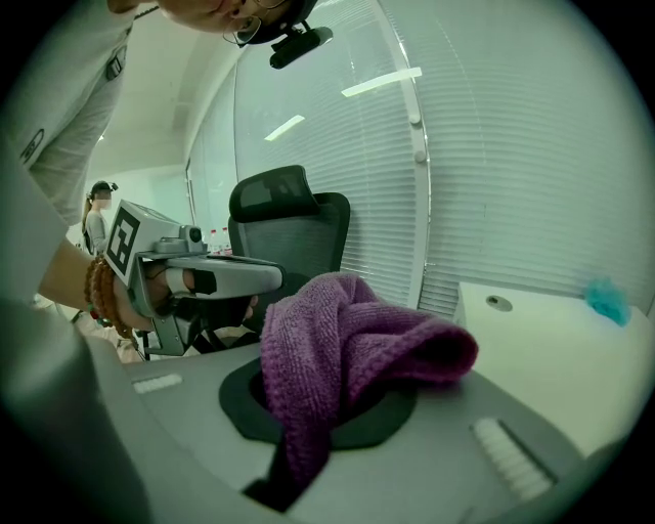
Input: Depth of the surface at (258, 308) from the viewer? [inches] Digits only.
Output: 23.0
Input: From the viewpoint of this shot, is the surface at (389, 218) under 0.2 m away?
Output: no
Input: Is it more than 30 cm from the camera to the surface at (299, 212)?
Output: yes
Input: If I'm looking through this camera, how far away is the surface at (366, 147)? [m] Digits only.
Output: 0.436
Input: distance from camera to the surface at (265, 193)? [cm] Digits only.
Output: 50.8
